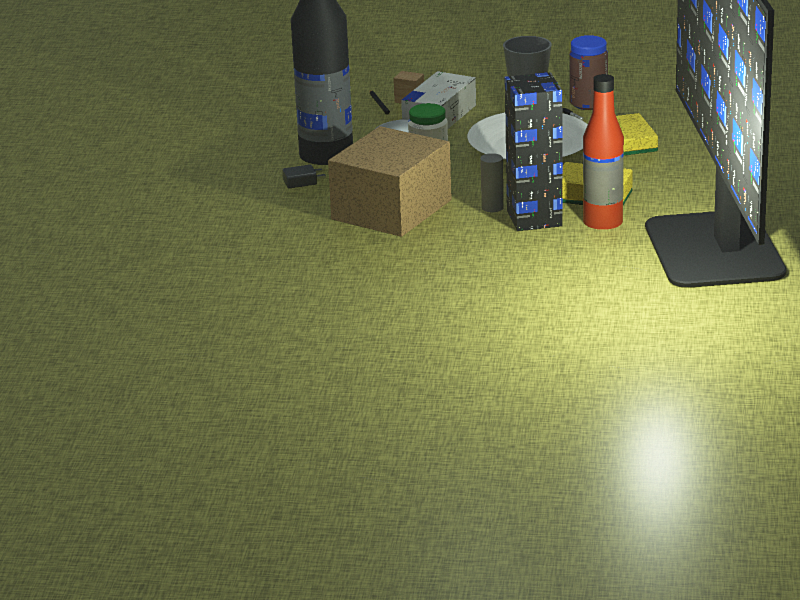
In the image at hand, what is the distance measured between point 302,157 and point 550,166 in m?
0.481

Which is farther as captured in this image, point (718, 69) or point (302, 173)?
point (302, 173)

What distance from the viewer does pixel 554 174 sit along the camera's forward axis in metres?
3.342

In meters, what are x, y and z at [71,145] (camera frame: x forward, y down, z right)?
(3.719, -0.254, -0.541)

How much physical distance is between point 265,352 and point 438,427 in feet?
1.031

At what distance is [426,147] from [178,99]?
0.633m

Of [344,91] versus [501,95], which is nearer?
[344,91]

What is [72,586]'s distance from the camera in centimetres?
260.5

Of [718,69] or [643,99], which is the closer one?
[718,69]

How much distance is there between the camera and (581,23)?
4.120m

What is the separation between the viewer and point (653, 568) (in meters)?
2.594

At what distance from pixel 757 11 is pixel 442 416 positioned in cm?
65.8

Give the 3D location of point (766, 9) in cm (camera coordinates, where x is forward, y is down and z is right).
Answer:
(284.9, -36.6, 46.2)

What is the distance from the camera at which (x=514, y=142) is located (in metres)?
3.316

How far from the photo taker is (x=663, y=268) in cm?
324.5

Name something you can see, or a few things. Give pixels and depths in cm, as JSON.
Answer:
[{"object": "box", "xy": [444, 95], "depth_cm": 371.4}, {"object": "plug", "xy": [301, 176], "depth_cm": 353.2}]

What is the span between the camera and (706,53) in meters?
3.220

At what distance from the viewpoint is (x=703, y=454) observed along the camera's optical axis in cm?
280.6
